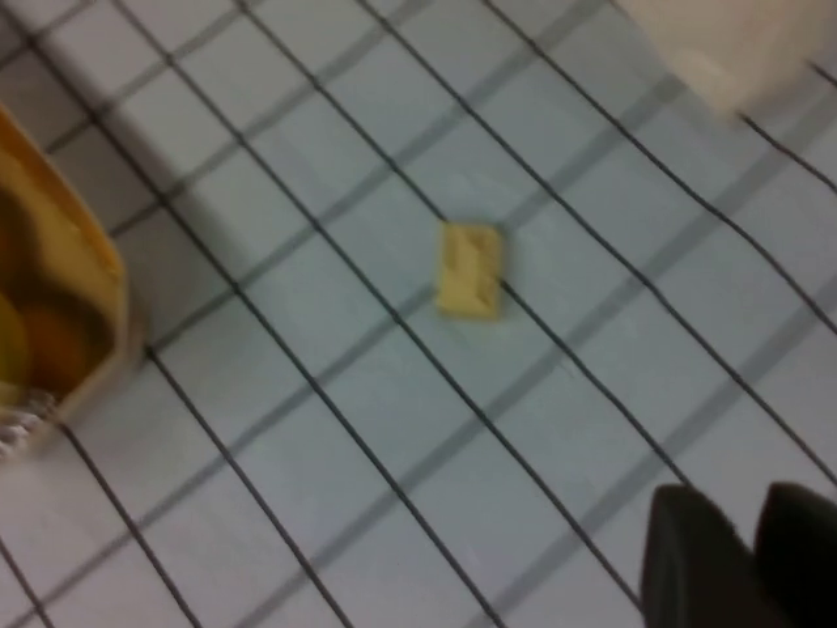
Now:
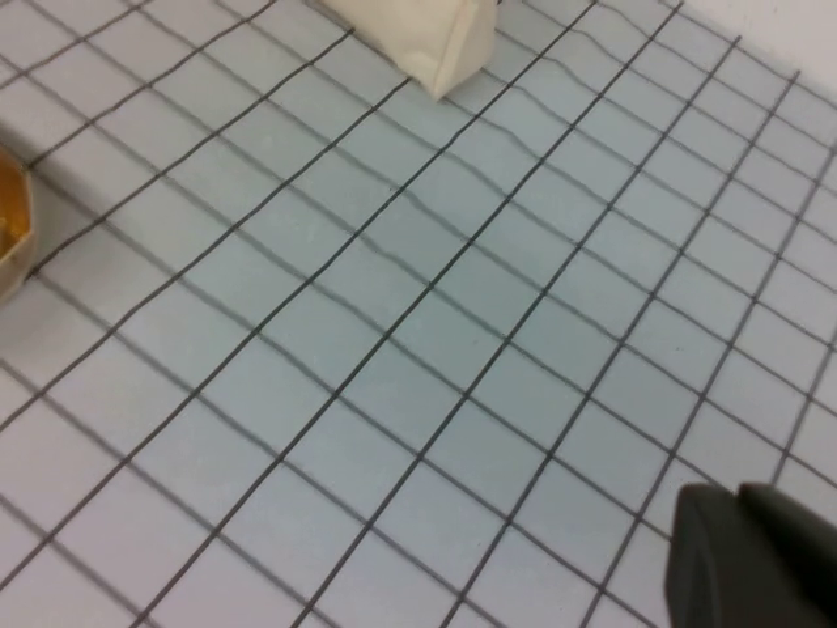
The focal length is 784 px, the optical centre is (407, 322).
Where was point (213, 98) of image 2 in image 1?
[406, 108]
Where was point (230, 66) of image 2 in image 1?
[438, 56]
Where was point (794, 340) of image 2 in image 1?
out of view
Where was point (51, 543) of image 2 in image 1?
out of view
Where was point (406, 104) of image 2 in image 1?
[681, 121]
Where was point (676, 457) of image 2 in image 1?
out of view
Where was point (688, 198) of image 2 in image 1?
out of view
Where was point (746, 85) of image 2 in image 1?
out of view
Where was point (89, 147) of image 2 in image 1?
[241, 176]
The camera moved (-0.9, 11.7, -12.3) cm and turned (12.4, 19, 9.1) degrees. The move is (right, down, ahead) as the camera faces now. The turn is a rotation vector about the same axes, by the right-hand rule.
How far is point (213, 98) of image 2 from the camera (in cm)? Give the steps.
In image 1: (406, 108)
Lens distortion: small
With the camera's turn undone = (406, 108) rotated by (-12.4, -19, -9.1) degrees = (119, 300)
Shift in y = 300 - 98 = 202 px
Pixels from centre = 300 - 322 = -22 px
Depth = (focal length * move down - pixels from centre * move ahead) / shift = (784 * 11.7 - (-22) * (-12.3)) / 202 = (9172.8 - 270.6) / 202 = 8902.2 / 202 = 44.1 cm
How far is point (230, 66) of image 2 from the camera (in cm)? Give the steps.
In image 1: (438, 56)
Lens distortion: small
With the camera's turn undone = (438, 56) rotated by (-12.4, -19, -9.1) degrees = (146, 247)
Shift in y = 247 - 66 = 181 px
Pixels from centre = 247 - 322 = -75 px
Depth = (focal length * move down - pixels from centre * move ahead) / shift = (784 * 11.7 - (-75) * (-12.3)) / 181 = (9172.8 - 922.5) / 181 = 8250.3 / 181 = 45.6 cm
